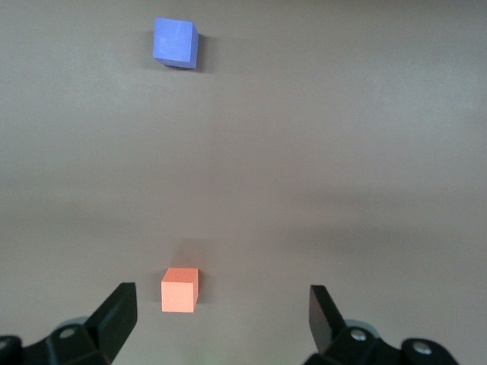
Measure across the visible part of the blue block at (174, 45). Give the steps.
True size: about 6.8 cm
Edges: (173, 65), (177, 20)
Apparent size = sqrt((177 - 173)^2 + (65 - 20)^2) = 45 px
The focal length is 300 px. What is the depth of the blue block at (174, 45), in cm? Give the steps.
Distance = focal length * true size / apparent size = 300 * 6.8 / 45 = 45.3 cm
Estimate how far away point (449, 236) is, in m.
0.60
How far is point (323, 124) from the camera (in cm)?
55.2
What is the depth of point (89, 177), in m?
0.57
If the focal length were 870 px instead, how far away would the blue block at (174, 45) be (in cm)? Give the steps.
Distance = focal length * true size / apparent size = 870 * 6.8 / 45 = 131.5 cm
